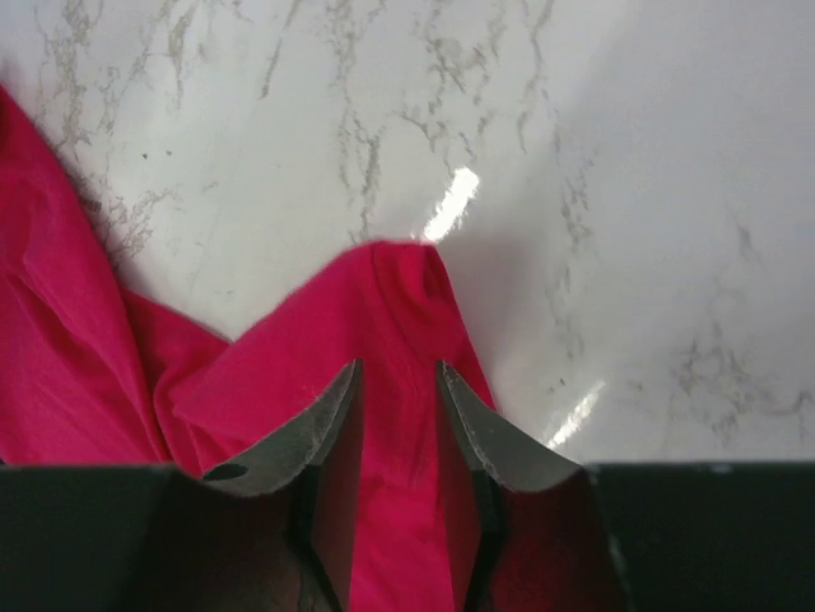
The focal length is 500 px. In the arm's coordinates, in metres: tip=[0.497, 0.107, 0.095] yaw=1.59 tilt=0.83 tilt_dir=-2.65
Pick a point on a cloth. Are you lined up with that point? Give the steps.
Cloth: at (69, 394)
Spot straight below the gripper: (476, 333)
Error right in the image ≈ -0.349 m
Error up in the image ≈ -0.083 m
Image right, in the arm's axes = (cos(yaw), sin(yaw)) = (cos(1.59), sin(1.59)) = (-0.019, 1.000)
Image up, in the arm's axes = (-sin(yaw), cos(yaw)) = (-1.000, -0.019)
Move = error right × image right + error up × image up = -0.349 × (-0.019, 1.000) + (-0.083) × (-1.000, -0.019) = (0.090, -0.347) m
New position = tip + move = (0.497, 0.107) + (0.090, -0.347) = (0.587, -0.240) m
Distance to move = √(0.090² + (-0.347)²) = 0.358 m
Lined up (within 0.02 m)? 0.358 ≥ 0.02, so no
